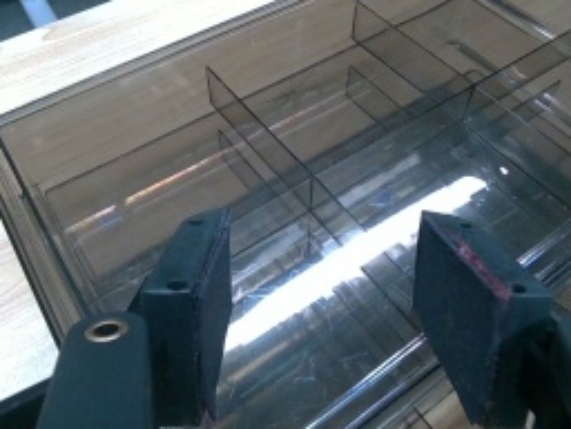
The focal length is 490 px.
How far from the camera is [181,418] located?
0.257 ft

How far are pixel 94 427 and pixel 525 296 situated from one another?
2.41 inches

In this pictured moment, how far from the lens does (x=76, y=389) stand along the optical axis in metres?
0.06

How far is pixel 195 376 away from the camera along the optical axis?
0.08 metres

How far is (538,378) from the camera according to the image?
73 millimetres

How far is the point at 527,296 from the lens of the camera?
7.2cm

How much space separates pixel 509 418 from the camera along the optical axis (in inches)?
3.12

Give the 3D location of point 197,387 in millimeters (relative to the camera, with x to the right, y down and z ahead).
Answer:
(-14, 28, 77)

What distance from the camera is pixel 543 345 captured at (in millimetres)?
73

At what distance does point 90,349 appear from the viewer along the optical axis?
0.205 feet

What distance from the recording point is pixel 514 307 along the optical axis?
0.07 meters

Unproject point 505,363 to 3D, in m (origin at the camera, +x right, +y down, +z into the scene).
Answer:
(0.035, 0.023, 0.076)

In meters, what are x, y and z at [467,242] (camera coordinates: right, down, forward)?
(0.034, 0.005, 0.090)
